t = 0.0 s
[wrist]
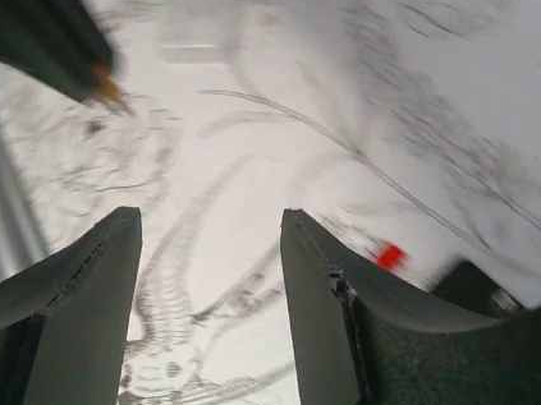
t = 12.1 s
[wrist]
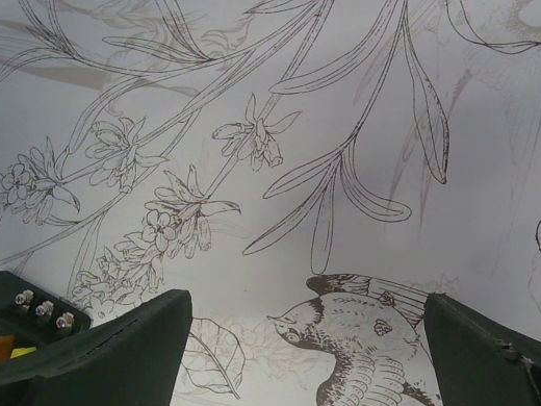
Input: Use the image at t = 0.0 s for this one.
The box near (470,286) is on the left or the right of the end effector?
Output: The answer is right.
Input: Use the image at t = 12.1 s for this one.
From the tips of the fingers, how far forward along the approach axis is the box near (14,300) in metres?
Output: Approximately 0.041 metres.
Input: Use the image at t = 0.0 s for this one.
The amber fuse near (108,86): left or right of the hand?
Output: Looks like left.
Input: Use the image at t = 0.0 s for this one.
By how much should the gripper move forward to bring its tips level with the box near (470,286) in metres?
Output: 0.035 metres in the pointing direction.
